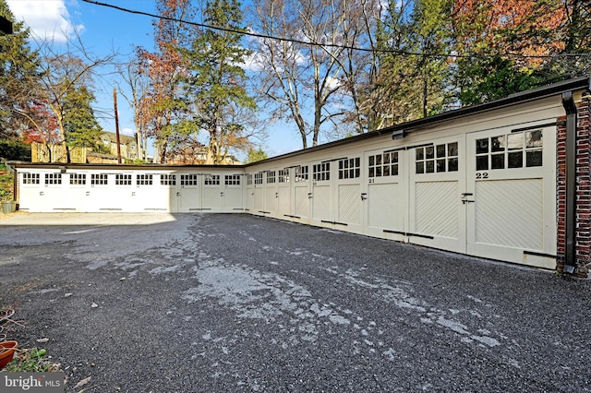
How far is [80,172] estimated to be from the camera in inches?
501

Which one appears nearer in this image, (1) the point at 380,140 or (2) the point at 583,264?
(2) the point at 583,264

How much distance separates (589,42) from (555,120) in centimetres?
693

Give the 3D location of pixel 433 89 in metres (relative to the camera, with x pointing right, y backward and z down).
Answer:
(5.93, -11.95, -4.58)

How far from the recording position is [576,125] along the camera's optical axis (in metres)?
3.54

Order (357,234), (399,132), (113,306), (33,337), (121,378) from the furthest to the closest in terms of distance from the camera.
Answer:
(357,234) → (399,132) → (113,306) → (33,337) → (121,378)

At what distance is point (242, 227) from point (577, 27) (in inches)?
431

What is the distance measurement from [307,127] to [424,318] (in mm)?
15094

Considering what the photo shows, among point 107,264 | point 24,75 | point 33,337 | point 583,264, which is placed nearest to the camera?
point 33,337

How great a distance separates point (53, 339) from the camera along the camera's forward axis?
2.07 m

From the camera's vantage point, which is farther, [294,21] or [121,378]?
[294,21]

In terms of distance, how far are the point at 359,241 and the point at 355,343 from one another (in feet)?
14.0

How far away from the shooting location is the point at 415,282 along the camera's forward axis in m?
3.39

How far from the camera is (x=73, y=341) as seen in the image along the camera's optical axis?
2057 mm

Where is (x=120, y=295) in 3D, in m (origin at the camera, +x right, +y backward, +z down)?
(-1.88, -2.99, 1.07)

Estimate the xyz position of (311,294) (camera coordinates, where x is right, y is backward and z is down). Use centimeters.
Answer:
(18, -304, 108)

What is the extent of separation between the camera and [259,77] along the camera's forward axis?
53.7ft

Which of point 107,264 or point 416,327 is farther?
point 107,264

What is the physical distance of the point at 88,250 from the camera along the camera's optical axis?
17.3 feet

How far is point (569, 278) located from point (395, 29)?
1293 cm

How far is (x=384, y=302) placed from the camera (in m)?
2.81

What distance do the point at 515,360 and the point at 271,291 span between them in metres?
2.16

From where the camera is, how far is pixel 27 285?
3283 millimetres
